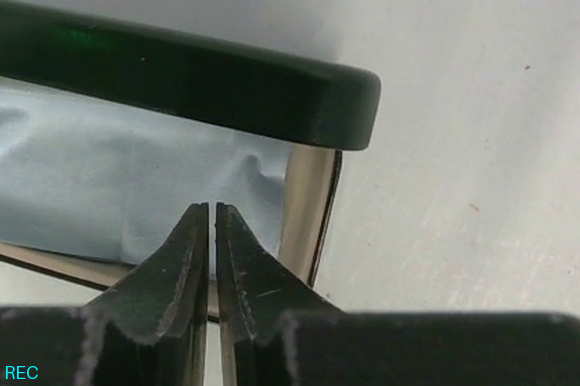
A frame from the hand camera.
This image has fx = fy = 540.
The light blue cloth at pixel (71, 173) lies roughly 6cm from the fingertips.
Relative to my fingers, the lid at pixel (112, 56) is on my left.
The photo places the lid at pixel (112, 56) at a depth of 10cm.
